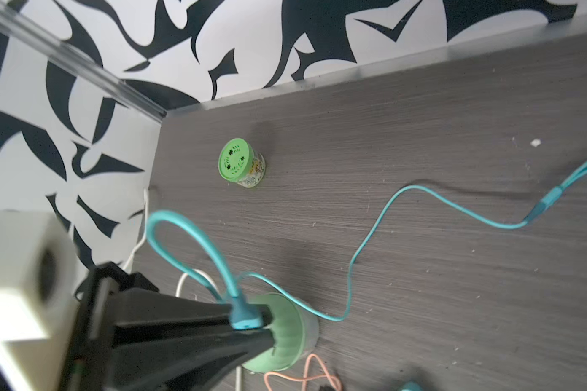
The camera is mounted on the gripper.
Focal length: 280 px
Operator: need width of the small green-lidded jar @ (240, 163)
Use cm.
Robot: Approx. 8.3 centimetres
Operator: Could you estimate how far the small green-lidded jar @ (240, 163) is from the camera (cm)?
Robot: Approx. 46.3 centimetres
